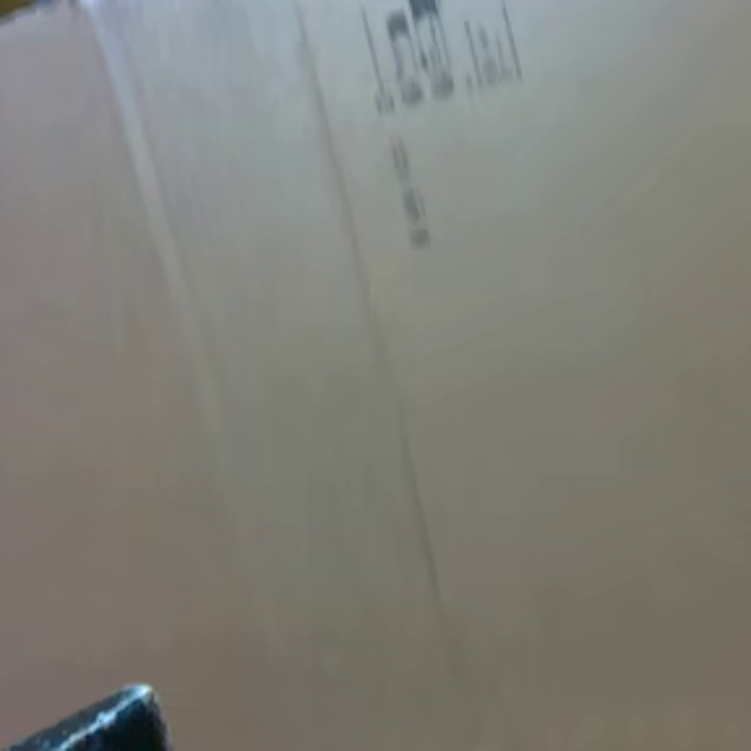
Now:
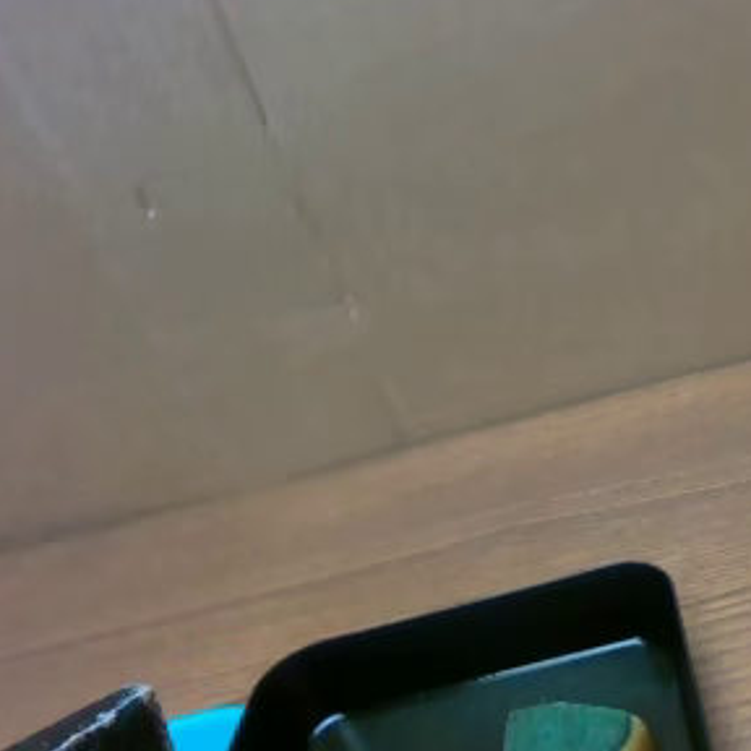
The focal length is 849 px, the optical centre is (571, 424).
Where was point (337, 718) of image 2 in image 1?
out of view
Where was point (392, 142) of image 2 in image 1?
[542, 620]
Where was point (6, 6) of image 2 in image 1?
[257, 495]
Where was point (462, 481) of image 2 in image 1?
out of view
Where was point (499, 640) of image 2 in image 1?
out of view
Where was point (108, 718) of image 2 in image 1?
on the gripper
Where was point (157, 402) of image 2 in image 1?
out of view
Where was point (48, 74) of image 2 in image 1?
[274, 545]
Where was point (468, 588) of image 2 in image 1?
out of view
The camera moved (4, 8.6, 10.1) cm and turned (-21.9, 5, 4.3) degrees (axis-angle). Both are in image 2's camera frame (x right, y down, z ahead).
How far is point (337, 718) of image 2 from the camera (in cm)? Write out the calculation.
Match in image 1: out of view, so can't triangulate
Estimated depth ≈ 38.6 cm
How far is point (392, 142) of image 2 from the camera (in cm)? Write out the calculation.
Match in image 1: (542, 620)
Lens distortion: small
Corrected for the turn = (542, 620) rotated by (21.9, -5, -4.3) degrees = (470, 296)
Disparity in y = 296 - 142 = 154 px
Pixels from centre = 296 - 424 = -128 px
Depth = (focal length × move down - pixels from centre × move ahead) / disparity = (849 × 8.6 - (-128) × 10.1) / 154 = (7301.4 - (-1292.8)) / 154 = 8594.2 / 154 = 55.8 cm
